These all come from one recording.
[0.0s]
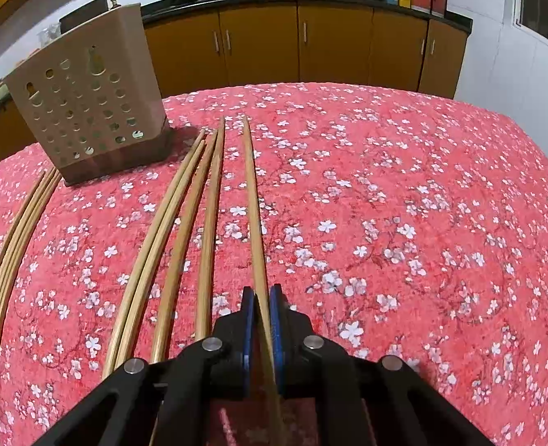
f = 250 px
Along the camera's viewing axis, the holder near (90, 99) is 146 mm out.
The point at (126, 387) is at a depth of 47 mm.
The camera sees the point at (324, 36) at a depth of 1038 mm.
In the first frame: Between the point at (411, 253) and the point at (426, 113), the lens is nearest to the point at (411, 253).
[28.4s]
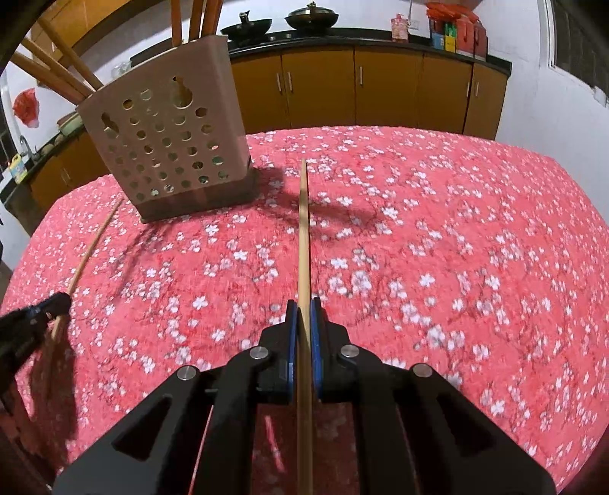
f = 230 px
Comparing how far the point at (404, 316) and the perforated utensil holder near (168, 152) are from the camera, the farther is the perforated utensil holder near (168, 152).
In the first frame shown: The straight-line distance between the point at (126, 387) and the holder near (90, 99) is 205 mm.
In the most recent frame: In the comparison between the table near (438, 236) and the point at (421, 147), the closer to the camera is the table near (438, 236).
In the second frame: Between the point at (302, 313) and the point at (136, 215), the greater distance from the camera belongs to the point at (136, 215).
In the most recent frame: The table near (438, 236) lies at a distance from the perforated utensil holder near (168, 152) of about 220 mm.
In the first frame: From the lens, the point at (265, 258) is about 145 mm away.
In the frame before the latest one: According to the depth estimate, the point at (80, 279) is 135 mm from the camera.
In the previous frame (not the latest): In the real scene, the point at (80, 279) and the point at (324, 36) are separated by 1410 mm, point to point.
